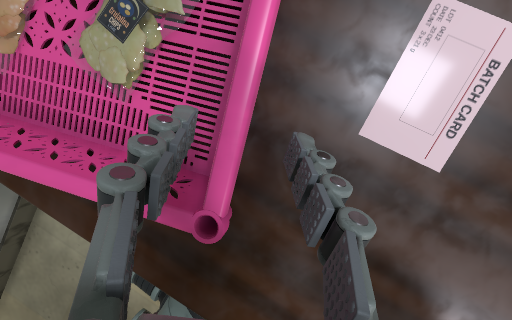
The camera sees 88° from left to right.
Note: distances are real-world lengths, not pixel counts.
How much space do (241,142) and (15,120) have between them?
0.877ft

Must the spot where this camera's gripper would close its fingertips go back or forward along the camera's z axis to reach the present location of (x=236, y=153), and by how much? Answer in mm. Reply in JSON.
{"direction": "forward", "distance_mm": 50}

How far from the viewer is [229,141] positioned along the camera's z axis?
7.80 inches

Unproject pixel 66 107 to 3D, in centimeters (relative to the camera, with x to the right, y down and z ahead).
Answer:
(-20.0, -5.6, 28.1)

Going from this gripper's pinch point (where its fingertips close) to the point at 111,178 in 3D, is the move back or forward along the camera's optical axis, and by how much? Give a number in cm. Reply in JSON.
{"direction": "back", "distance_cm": 6.6}

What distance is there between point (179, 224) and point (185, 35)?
0.172m

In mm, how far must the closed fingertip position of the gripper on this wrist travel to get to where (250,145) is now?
108

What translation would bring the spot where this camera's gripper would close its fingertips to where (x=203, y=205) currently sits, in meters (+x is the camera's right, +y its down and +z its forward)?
(-0.034, 0.042, 0.060)

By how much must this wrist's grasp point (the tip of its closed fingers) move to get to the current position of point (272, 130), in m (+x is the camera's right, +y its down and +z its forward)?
(0.023, -0.022, 0.102)

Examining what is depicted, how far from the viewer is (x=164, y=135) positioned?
11.9cm

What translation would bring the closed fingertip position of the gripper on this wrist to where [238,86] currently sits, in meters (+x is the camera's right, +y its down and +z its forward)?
(-0.005, -0.047, 0.043)

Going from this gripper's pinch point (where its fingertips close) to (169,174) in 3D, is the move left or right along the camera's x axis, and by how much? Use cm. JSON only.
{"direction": "left", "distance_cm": 2.7}

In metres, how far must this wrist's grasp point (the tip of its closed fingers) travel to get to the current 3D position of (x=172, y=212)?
0.100

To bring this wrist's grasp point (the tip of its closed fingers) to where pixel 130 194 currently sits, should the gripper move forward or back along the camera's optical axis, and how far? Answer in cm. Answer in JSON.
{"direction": "back", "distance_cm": 6.8}

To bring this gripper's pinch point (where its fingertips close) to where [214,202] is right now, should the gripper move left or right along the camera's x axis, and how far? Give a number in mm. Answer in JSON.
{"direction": "left", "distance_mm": 25}

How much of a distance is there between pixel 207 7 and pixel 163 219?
0.191 m

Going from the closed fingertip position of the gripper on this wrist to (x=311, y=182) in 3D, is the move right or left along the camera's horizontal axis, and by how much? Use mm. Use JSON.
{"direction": "right", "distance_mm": 34}

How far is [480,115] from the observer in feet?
0.724

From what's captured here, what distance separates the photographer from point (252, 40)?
0.186 metres

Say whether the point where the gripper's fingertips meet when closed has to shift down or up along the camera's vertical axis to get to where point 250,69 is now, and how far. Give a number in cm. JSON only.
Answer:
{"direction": "up", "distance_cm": 5.9}
